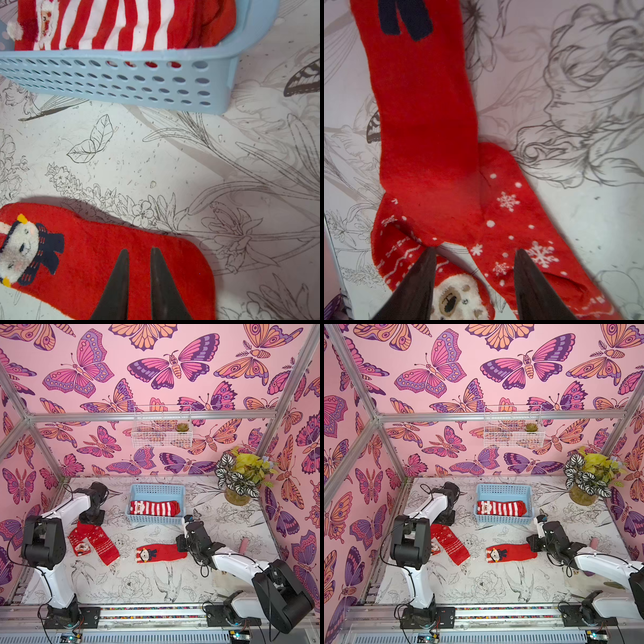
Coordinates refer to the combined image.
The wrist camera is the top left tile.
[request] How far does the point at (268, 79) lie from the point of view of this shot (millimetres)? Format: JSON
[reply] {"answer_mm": 161}
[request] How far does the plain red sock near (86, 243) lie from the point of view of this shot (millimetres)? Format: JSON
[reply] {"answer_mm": 160}
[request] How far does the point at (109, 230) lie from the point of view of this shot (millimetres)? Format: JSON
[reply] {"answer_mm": 158}
